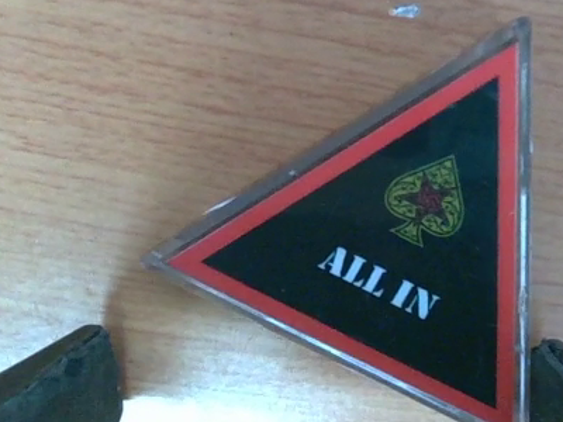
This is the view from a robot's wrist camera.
Let me check the distance from the surface at (542, 194) to the surface at (64, 255). I need it in mm. Just the number.
82
How far does the surface at (76, 336) lie from the point of view of this shot in mm? Just the number.
88
How far away does the surface at (178, 45) sit from the point where this was shot in mm? Just the number.
88
Please tell me the depth of the surface at (348, 165) as seen from the camera. I need it in mm. Just the number.
88
Tell me how far it is between the surface at (178, 45) and the surface at (348, 165). I need it in mm. Just the number.
34
